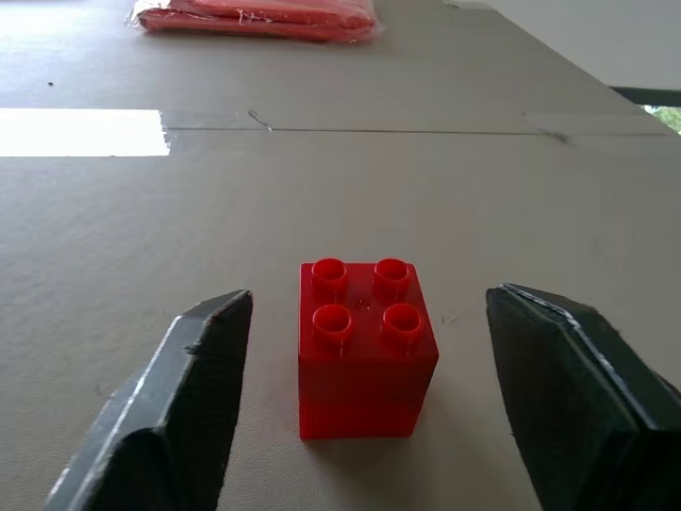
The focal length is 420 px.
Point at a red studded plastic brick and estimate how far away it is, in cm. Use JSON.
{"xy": [367, 348], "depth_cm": 9.5}
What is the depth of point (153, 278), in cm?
14.9
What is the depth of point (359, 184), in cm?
20.4
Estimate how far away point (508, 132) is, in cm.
26.0
